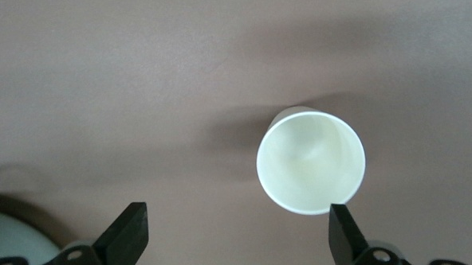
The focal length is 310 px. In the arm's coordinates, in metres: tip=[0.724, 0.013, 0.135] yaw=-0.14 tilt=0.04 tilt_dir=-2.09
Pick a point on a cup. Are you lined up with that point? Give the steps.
Cup: pixel (311, 155)
Spot straight below the gripper: (249, 148)
Error right in the picture ≈ 0.061 m
Error up in the picture ≈ -0.007 m
Picture right, in the arm's axes = (cos(yaw), sin(yaw)) = (cos(-0.14), sin(-0.14)) = (0.990, -0.140)
Picture up, in the arm's axes = (-sin(yaw), cos(yaw)) = (0.140, 0.990)
Move = error right * picture right + error up * picture up = 0.061 * (0.990, -0.140) + (-0.007) * (0.140, 0.990) = (0.059, -0.015) m
Goal = tip + move = (0.724, 0.013) + (0.059, -0.015) = (0.783, -0.002) m
Length of the move = sqrt(0.059^2 + (-0.015)^2) = 0.061 m
Lined up (within 0.02 m)? 0.061 >= 0.02, so no
